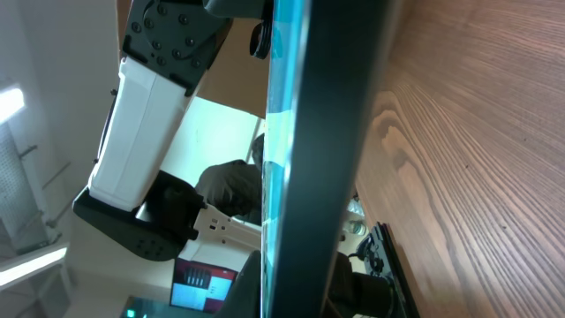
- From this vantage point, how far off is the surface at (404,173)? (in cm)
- 54.7 cm
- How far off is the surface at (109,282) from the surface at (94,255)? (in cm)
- 45.5 cm
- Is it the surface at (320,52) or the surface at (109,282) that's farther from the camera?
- The surface at (109,282)
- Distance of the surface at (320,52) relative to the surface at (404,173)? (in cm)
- 55.7 cm
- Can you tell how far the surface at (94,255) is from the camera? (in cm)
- 367.2 cm
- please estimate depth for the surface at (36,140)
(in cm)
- 283.6 cm
